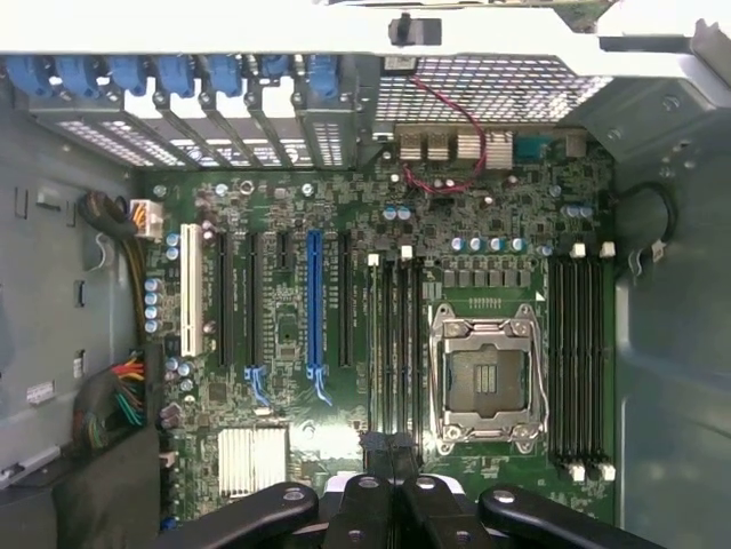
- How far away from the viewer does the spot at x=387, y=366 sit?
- 30.4 cm
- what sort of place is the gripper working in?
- it's inside an open metal computer case with a green motherboard.
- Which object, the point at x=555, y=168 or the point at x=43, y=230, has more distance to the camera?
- the point at x=555, y=168
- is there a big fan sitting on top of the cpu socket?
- no, it's uncovered
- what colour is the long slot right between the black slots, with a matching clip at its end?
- blue
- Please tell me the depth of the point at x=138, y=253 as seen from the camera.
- 29.7 cm
